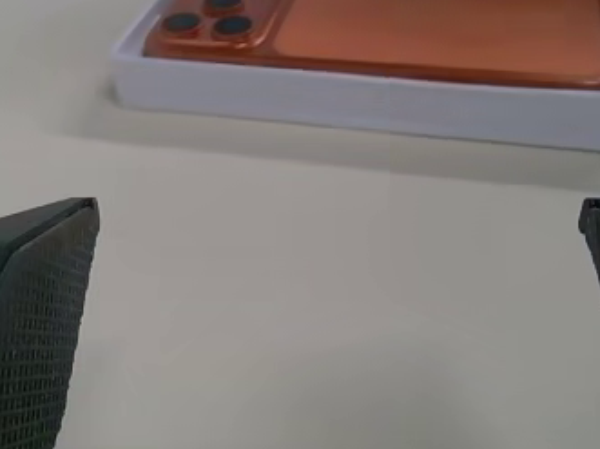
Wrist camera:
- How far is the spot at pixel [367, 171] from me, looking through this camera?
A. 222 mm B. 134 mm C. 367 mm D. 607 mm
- A. 222 mm
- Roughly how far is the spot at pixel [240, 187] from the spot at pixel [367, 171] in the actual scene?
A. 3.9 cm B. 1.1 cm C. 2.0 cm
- A. 3.9 cm
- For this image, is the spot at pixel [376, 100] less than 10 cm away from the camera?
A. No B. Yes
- A. No
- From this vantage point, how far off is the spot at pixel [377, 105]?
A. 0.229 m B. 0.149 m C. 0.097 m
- A. 0.229 m
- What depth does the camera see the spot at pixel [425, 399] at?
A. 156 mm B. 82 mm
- A. 156 mm
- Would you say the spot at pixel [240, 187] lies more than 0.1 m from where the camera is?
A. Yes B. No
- A. Yes
